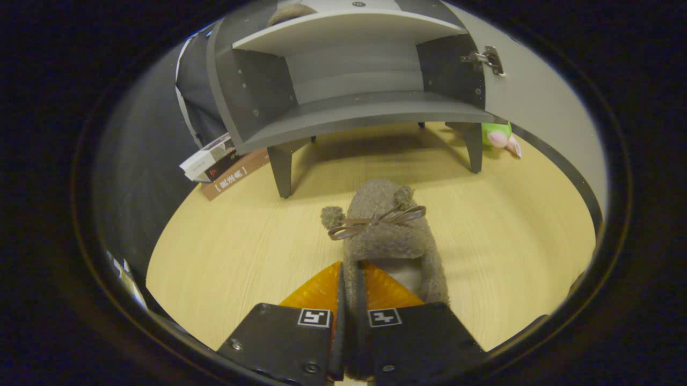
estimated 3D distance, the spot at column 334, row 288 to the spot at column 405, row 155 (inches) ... 12.9
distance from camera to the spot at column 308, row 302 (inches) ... 3.3
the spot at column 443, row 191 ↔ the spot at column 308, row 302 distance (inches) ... 10.1
